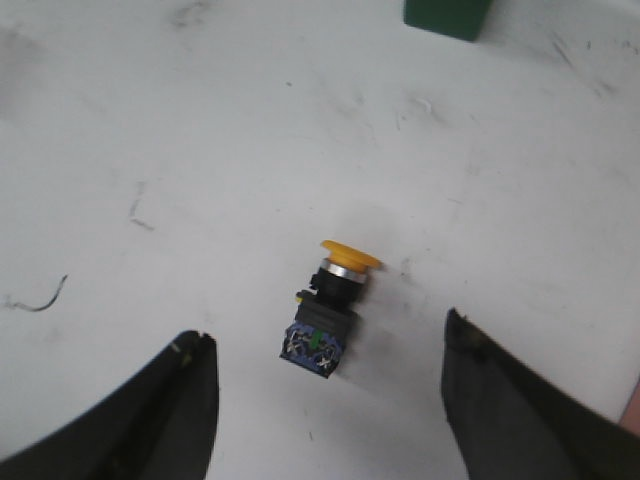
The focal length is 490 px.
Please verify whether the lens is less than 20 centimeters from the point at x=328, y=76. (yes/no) no
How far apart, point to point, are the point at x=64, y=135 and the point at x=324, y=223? roughly 19.3 centimeters
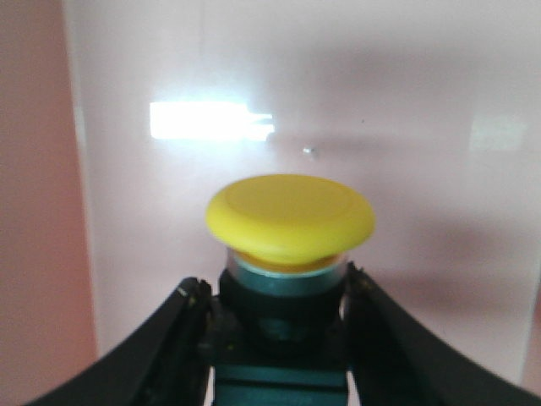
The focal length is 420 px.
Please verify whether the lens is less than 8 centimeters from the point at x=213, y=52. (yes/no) no
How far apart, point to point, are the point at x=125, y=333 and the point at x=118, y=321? roughly 0.7 centimeters
